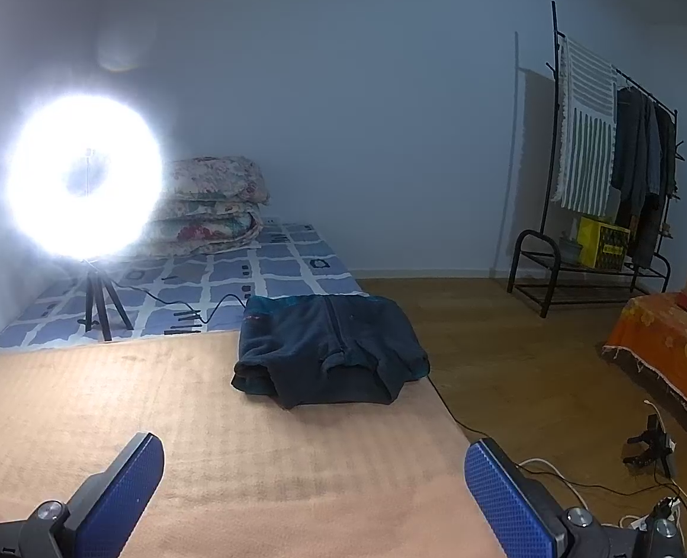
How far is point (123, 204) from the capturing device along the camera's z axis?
683 millimetres

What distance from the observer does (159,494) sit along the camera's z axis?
0.326m

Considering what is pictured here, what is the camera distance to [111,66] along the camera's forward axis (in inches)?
49.30

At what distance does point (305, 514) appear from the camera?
13.19 inches

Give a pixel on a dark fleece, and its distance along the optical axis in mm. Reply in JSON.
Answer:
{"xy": [333, 353], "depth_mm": 534}

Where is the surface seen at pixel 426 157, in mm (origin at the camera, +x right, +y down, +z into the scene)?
(451, -659, 1855)

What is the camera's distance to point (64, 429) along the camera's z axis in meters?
0.388

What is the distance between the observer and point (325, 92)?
1653mm

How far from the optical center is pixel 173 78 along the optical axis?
140.2 centimetres

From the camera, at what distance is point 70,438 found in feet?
1.230

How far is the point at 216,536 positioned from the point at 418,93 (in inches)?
77.87

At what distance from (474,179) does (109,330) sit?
75.11 inches

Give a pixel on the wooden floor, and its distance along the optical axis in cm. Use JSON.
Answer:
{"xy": [516, 368], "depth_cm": 121.3}

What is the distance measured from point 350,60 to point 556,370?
5.543 ft

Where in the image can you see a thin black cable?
[204,321]

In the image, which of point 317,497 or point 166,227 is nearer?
point 317,497

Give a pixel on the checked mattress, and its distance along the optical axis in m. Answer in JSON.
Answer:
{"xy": [285, 267], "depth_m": 1.109}

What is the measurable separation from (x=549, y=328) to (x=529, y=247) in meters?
0.655

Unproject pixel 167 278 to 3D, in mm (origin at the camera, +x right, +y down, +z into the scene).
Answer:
(-512, -13, 981)

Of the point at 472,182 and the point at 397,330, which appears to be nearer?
the point at 397,330

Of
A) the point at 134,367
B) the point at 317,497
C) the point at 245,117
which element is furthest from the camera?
the point at 245,117
